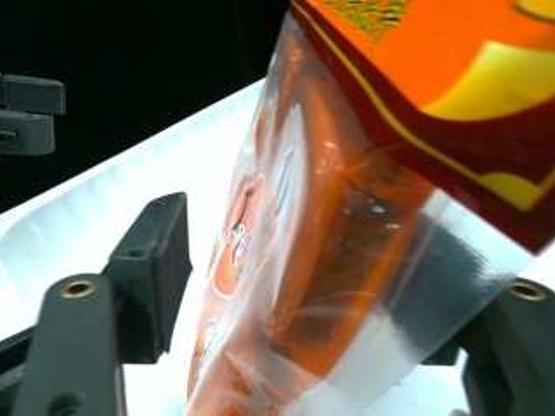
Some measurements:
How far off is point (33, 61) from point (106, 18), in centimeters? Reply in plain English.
Straight line: 18 cm.

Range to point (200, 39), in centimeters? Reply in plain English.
About 96 cm.

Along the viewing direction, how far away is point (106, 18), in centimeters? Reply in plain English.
It's roughly 77 cm from the lens.

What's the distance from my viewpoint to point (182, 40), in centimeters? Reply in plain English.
Estimated at 92 cm.

